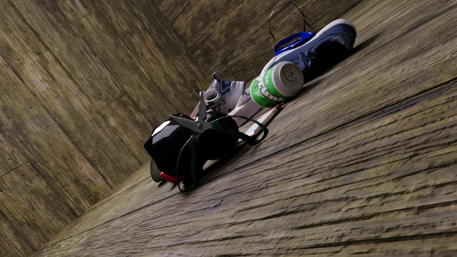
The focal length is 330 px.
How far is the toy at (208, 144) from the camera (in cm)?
69.5
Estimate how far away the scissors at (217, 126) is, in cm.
62.5
